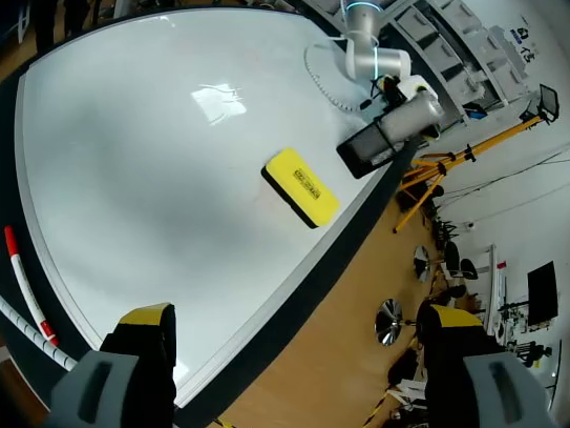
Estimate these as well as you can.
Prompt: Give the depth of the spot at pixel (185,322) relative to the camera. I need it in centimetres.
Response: It's roughly 18.8 centimetres from the lens.

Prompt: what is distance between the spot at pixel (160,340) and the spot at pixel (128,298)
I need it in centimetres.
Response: Around 15.9 centimetres.

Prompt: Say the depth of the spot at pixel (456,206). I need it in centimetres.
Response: Looks like 211.7 centimetres.

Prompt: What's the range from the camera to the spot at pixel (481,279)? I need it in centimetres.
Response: Maybe 224.9 centimetres.

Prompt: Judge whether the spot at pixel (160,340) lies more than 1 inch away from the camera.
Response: yep

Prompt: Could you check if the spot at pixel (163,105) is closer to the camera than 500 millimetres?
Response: yep

